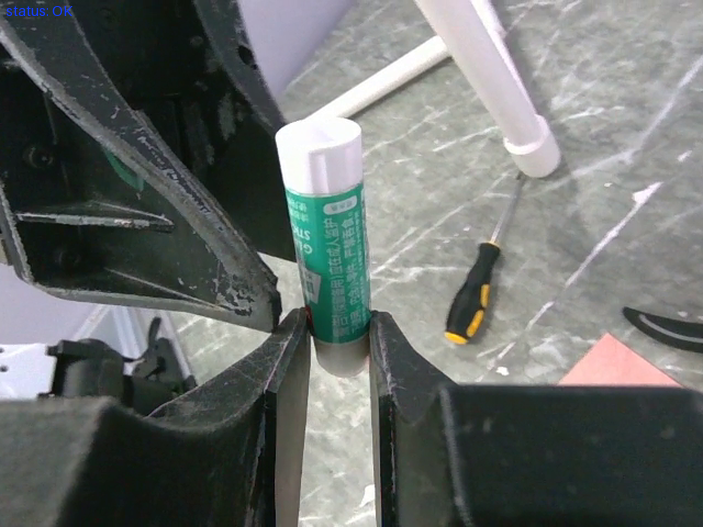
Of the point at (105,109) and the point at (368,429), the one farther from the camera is the point at (368,429).
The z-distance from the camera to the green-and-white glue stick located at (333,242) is 0.117 m.
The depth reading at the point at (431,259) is 0.425 m.
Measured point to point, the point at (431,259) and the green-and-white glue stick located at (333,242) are 0.318 m apart.
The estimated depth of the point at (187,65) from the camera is 0.157 m.
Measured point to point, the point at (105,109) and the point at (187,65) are 0.050 m apart.
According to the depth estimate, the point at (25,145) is 0.130 m from the camera.
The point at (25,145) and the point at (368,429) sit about 0.334 m from each other.
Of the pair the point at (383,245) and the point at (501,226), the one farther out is the point at (383,245).
